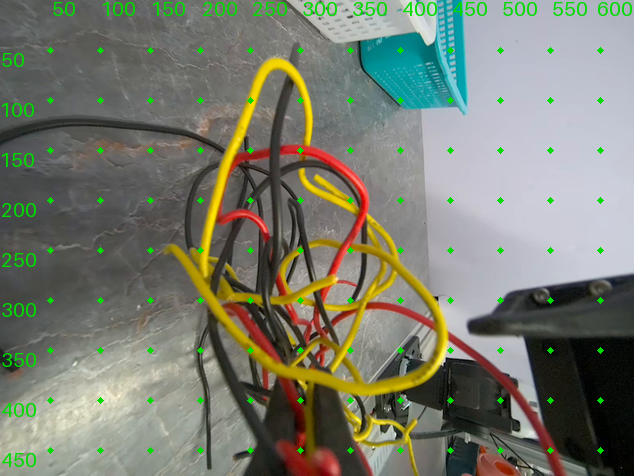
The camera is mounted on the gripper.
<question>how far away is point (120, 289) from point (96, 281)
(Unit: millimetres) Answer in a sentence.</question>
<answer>I get 12 millimetres.</answer>
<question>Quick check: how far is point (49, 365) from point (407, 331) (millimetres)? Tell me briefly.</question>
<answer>Roughly 513 millimetres.</answer>
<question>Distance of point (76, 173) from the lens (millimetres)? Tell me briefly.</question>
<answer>Close to 120 millimetres.</answer>
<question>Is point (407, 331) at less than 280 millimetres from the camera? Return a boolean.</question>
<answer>false</answer>
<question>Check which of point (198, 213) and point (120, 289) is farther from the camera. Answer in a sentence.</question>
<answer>Point (198, 213) is the more distant one.</answer>
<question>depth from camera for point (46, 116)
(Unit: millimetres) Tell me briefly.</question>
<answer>Around 112 millimetres.</answer>
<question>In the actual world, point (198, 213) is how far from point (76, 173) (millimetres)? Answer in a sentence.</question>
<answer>My estimate is 65 millimetres.</answer>
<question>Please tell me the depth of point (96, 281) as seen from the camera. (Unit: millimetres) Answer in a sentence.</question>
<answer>Point (96, 281) sits about 126 millimetres away.</answer>
